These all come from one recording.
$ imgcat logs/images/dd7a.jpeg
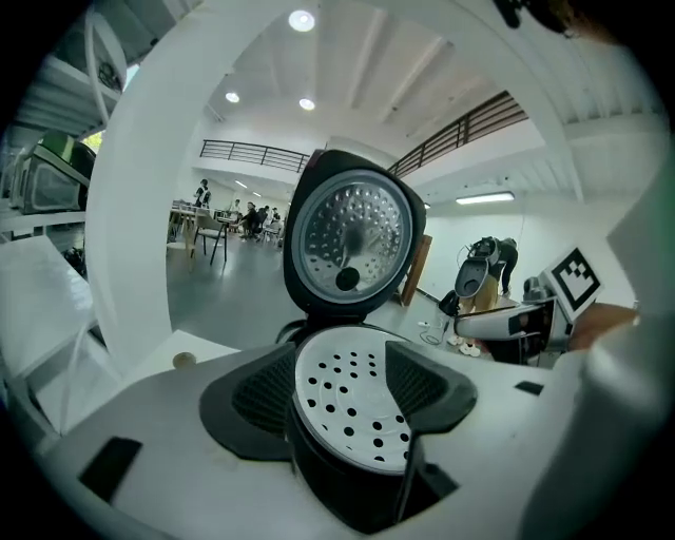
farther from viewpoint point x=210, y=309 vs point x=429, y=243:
point x=429, y=243
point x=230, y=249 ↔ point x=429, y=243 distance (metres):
3.92
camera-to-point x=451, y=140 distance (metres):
2.11
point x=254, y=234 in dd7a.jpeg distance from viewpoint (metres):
4.35
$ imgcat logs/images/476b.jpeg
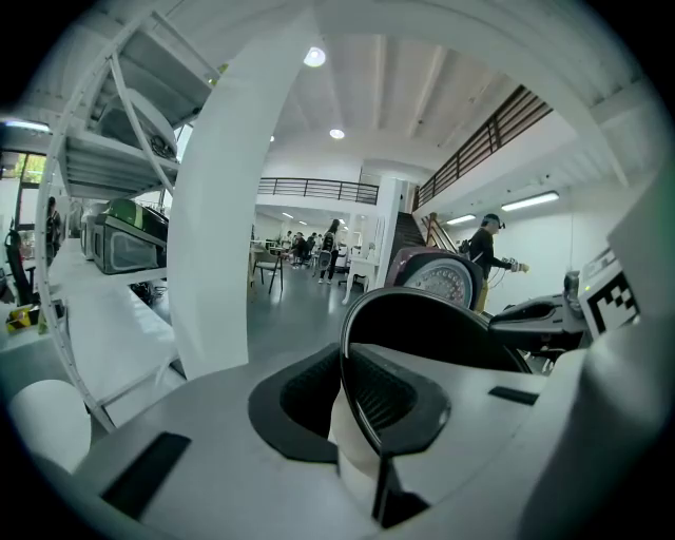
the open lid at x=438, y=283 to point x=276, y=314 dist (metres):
2.11
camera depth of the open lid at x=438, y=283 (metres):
0.29
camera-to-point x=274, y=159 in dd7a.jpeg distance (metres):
4.77
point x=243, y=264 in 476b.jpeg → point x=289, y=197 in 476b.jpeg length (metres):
6.15
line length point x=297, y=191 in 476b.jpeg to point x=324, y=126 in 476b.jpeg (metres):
2.65
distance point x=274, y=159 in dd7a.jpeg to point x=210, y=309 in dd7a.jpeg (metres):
5.66
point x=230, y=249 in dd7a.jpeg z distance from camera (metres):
3.01
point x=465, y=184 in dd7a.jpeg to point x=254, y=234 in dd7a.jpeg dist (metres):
5.34
